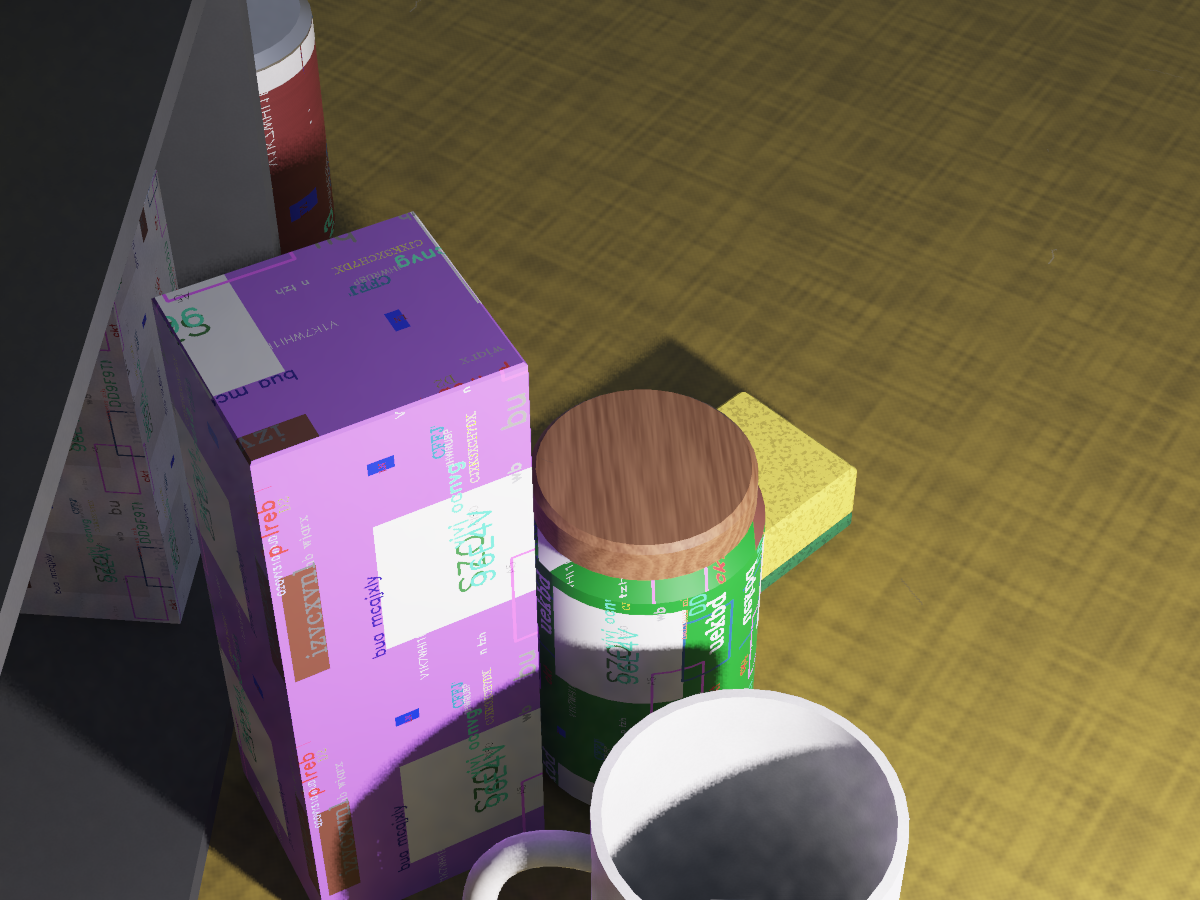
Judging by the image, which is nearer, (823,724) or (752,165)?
(823,724)

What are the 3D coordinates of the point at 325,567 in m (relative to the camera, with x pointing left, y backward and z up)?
(0.072, -0.587, -0.031)

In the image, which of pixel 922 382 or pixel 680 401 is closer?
pixel 680 401

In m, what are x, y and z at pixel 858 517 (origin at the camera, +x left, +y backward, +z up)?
(-0.095, -0.822, -0.025)

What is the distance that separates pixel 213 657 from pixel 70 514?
70 millimetres

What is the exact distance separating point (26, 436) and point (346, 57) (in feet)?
1.714

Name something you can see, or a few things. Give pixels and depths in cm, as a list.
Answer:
- box (366, 552): 59.1 cm

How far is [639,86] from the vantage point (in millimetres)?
1006

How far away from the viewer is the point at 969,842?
72.3 cm

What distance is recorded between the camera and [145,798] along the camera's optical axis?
72.2 centimetres

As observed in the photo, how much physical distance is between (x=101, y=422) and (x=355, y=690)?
0.139m

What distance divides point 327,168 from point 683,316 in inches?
6.15

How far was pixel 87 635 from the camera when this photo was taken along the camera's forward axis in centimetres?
77.0

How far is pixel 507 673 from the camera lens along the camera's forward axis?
0.657 metres

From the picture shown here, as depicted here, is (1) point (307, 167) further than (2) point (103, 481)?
Yes

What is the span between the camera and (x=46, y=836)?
71.2 cm

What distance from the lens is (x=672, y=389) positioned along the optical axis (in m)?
0.870

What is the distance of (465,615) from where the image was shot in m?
0.629
